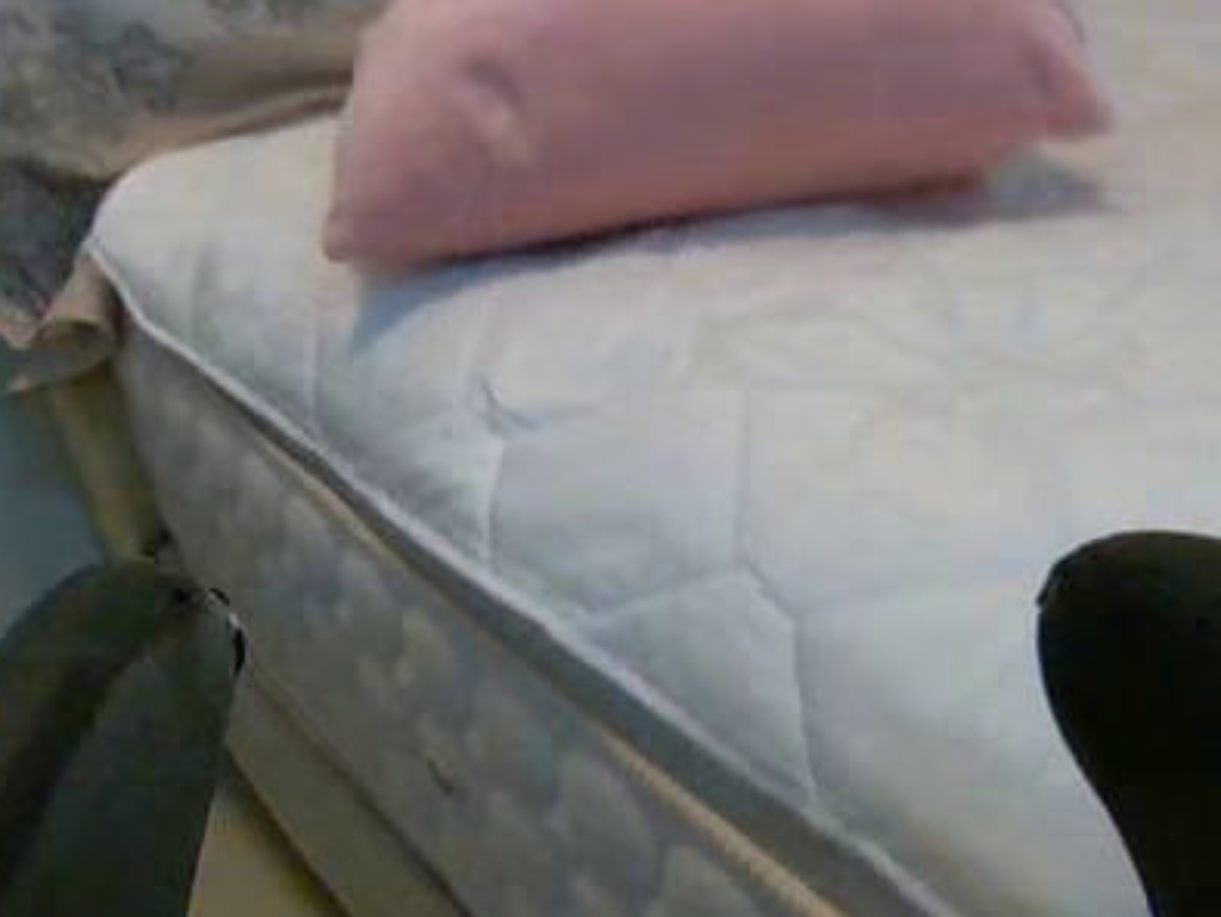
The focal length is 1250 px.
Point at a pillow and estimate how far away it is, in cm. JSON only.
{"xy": [692, 57], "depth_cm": 59.7}
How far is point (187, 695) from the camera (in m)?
0.092
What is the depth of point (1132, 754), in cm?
9.3
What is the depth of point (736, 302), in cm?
58.7
